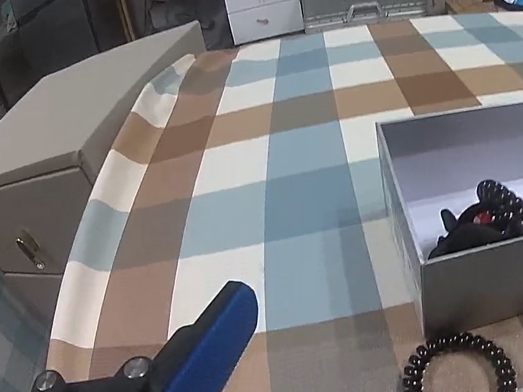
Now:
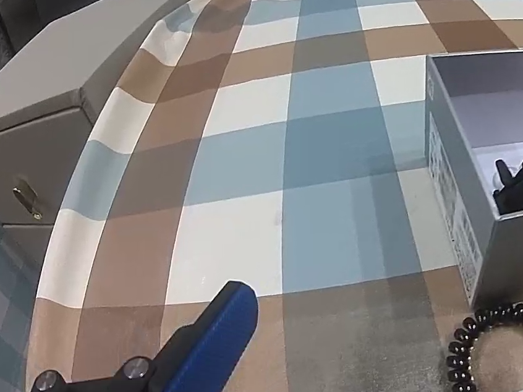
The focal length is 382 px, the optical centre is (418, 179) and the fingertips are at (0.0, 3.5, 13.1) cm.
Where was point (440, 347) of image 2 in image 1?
[398, 371]
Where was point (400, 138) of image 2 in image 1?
[365, 192]
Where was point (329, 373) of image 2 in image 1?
out of view
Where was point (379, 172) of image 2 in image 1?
[347, 224]
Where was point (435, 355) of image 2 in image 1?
[394, 378]
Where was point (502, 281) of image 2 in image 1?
[446, 313]
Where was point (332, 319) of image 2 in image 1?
[307, 351]
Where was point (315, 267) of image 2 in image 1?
[292, 307]
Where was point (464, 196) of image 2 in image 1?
[406, 245]
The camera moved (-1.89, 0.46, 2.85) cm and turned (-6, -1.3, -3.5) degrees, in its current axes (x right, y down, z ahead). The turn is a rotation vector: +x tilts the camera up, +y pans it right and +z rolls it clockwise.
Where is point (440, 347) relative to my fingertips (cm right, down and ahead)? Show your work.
In image 1: (398, 371)
Lens distortion: too large to triangulate
Depth by eye ≈ 14.1 cm
Right of the camera ≈ 0.9 cm
Down from the camera ≈ 6.7 cm
Offset = (right, down, depth) - fingertips = (0.9, 6.7, 14.1) - (0.0, 3.5, 13.1) = (0.9, 3.2, 1.0) cm
Between the fingers? no
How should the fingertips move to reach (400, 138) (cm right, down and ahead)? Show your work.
In image 1: (365, 192)
Lens distortion: small
With the camera's turn undone = (365, 192) rotated by (6, 1.3, 3.5) degrees = (374, 149)
Disparity in x = 374 - 400 = -26 px
Pixels from centre = 374 - 418 = -44 px
Depth = (focal length × move right - pixels from centre × move ahead) / disparity = (382 × (-1.89) - (-44) × 2.85) / (-26) = (-721.98 - (-125.4)) / (-26) = -596.58 / (-26) = 22.9 cm
Right of the camera = (x - centre x) × depth / focal length = (400 - 418) × 22.9 / 382 = -1.1 cm
Down from the camera = (y - centre y) × depth / focal length = (138 - 179) × 22.9 / 382 = -2.5 cm
Offset = (right, down, depth) - fingertips = (-1.1, -2.5, 22.9) - (0.0, 3.5, 13.1) = (-1.1, -6.0, 9.8) cm
Between the fingers? no
